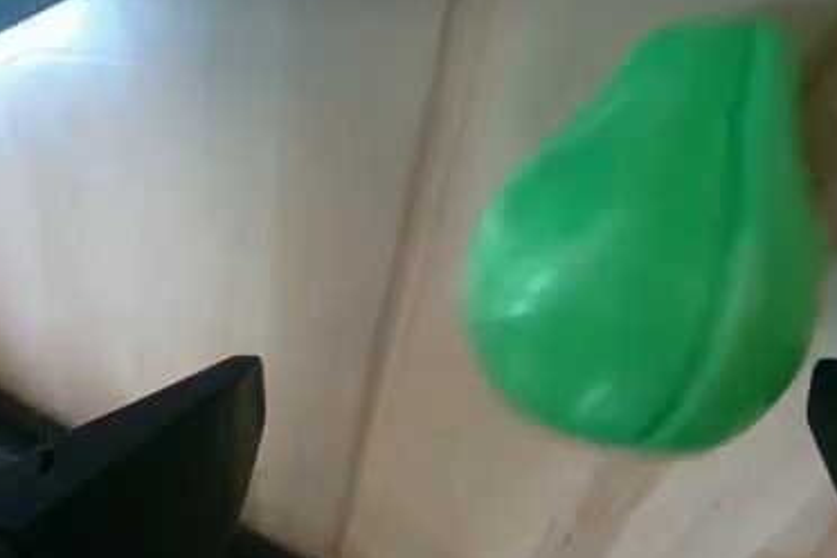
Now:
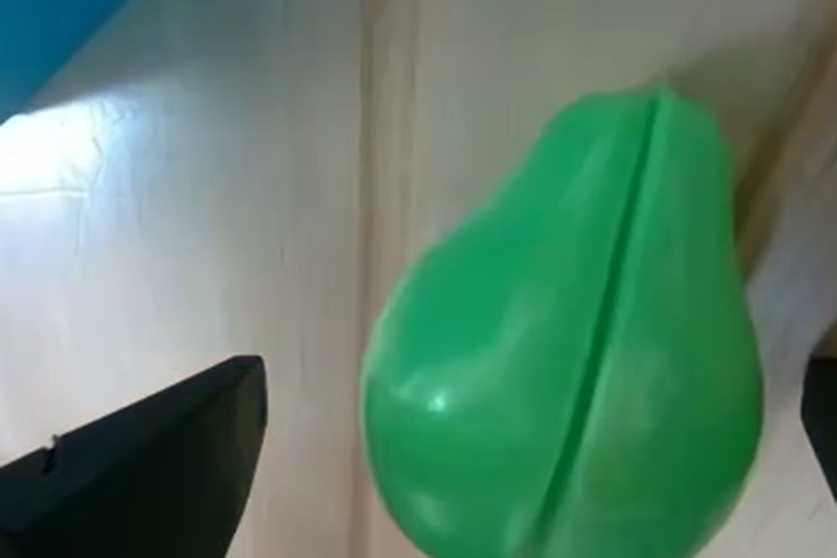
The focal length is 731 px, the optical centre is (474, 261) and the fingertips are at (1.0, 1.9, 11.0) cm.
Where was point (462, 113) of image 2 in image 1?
[536, 29]
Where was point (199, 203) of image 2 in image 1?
[263, 87]
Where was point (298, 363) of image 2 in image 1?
[334, 252]
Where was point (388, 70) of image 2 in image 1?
out of view
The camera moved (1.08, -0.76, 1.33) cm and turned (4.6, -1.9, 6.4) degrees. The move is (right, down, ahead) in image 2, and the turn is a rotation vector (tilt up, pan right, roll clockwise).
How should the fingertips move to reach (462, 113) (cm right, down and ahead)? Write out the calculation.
In image 1: (536, 29)
Lens distortion: small
Without the rotation = (536, 29) rotated by (-4.6, 1.9, -6.4) degrees = (536, 85)
Parallax in x = 536 − 462 = 74 px
Pixels from centre = 536 − 474 = 62 px
Depth = (focal length × move right − pixels from centre × move ahead) / parallax = (731 × 1.08 − 62 × 1.33) / 74 = (789.48 − 82.46) / 74 = 707.02 / 74 = 9.6 cm
Right of the camera = (x − centre x) × depth / focal length = (462 − 474) × 9.6 / 731 = -0.2 cm
Down from the camera = (y − centre y) × depth / focal length = (113 − 261) × 9.6 / 731 = -1.9 cm
Offset = (right, down, depth) − fingertips = (-0.2, -1.9, 9.6) − (1.0, 1.9, 11.0) = (-1.2, -3.8, -1.4) cm
Is that point where the fingertips would close? no
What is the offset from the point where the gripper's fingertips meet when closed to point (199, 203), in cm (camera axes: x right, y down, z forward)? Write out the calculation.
In image 1: (263, 87)
Lens distortion: small
Without the rotation = (263, 87) rotated by (-4.6, 1.9, -6.4) degrees = (277, 172)
Parallax in x = 277 − 199 = 78 px
Pixels from centre = 277 − 474 = -197 px
Depth = (focal length × move right − pixels from centre × move ahead) / parallax = (731 × 1.08 − (-197) × 1.33) / 78 = (789.48 − (-262.01)) / 78 = 1051.49 / 78 = 13.5 cm
Right of the camera = (x − centre x) × depth / focal length = (199 − 474) × 13.5 / 731 = -5.1 cm
Down from the camera = (y − centre y) × depth / focal length = (203 − 261) × 13.5 / 731 = -1.1 cm
Offset = (right, down, depth) − fingertips = (-5.1, -1.1, 13.5) − (1.0, 1.9, 11.0) = (-6.1, -3.0, 2.5) cm
Is that point where the fingertips would close? no
